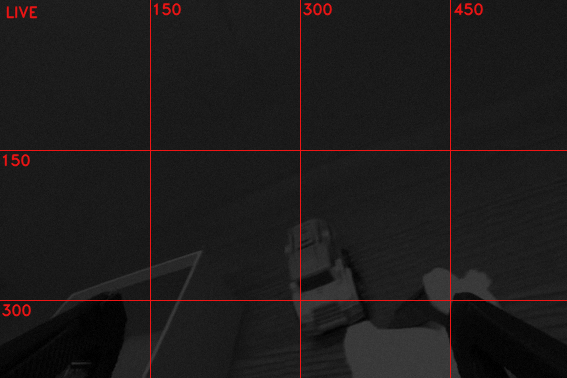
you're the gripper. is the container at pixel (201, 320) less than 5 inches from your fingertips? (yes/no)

No.

